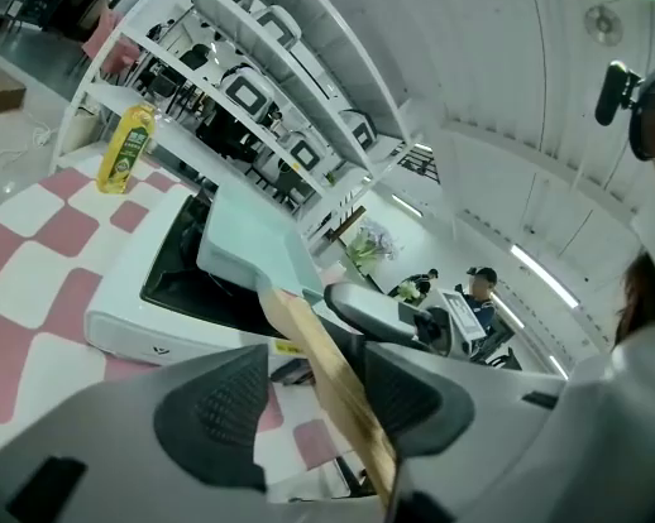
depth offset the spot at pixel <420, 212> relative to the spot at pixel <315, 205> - 297.4 centimeters
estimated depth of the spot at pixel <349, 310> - 14.2 centimeters
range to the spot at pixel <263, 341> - 18.7 centimeters
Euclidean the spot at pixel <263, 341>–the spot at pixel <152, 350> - 10.7 centimeters
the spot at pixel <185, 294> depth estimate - 15.2 centimeters
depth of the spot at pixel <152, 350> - 12.0 centimeters
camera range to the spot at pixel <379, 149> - 181.5 centimeters
